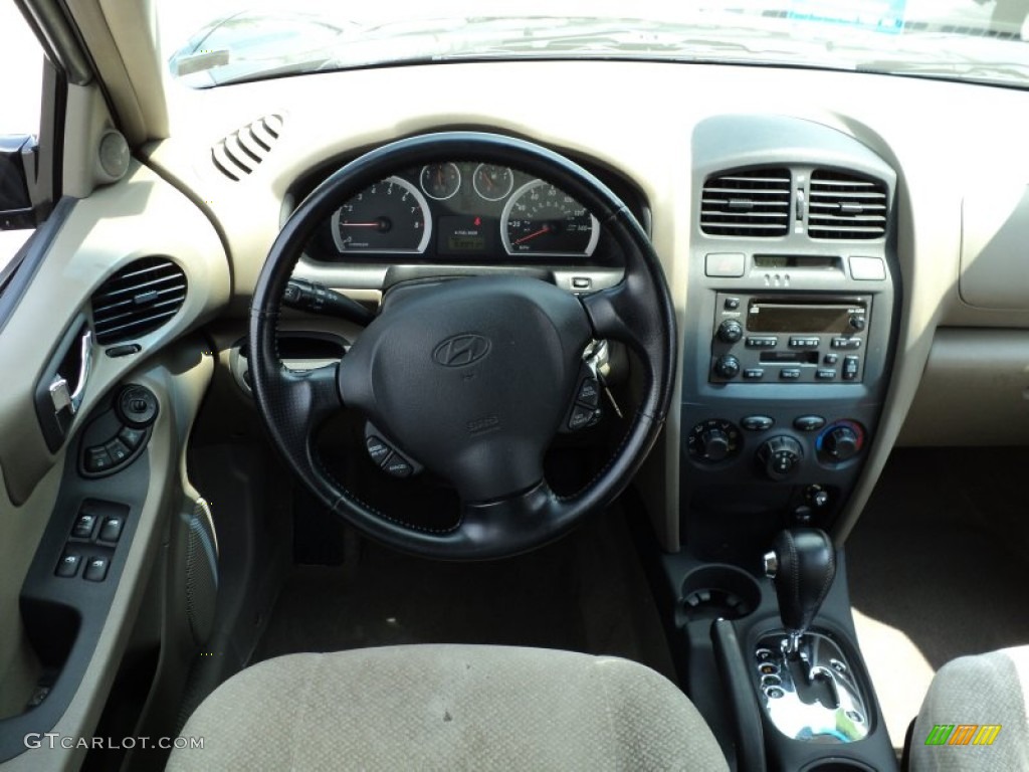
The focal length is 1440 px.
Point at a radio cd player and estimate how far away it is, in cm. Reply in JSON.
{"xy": [789, 338], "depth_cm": 157.8}
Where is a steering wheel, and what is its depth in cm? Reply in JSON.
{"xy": [468, 367], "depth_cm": 132.9}
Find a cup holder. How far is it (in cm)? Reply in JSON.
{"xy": [719, 593], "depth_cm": 171.8}
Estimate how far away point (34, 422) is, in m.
1.29
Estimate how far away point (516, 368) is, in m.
1.34
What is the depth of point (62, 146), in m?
1.45
